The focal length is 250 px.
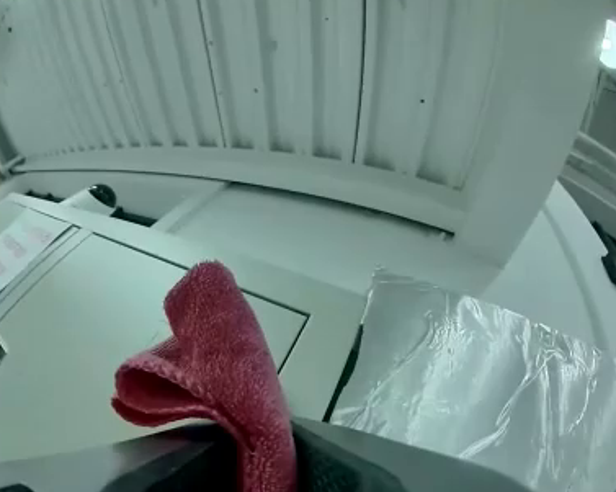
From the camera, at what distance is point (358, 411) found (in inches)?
6.46

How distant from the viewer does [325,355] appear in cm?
12.9

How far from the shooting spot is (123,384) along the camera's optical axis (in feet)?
0.207

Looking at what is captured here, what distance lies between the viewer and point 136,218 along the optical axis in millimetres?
1658

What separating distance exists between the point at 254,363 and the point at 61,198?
3545mm

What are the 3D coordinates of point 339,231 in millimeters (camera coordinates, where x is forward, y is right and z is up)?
(1001, 123, 59)

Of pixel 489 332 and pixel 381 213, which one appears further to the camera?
pixel 381 213

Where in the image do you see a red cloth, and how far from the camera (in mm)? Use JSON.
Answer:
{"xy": [229, 373], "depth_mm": 66}

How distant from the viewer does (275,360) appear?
12.5 centimetres

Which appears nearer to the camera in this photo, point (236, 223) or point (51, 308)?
point (51, 308)

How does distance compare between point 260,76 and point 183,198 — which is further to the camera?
point 183,198

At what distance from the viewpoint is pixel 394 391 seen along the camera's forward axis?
0.177m

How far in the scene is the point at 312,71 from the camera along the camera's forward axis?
99.8 centimetres

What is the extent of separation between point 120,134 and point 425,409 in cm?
234.1

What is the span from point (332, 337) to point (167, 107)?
173.2 cm

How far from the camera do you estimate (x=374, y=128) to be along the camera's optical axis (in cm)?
106.1

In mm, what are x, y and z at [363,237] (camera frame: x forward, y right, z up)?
(972, 215, 34)

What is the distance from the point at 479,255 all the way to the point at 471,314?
2.713 feet
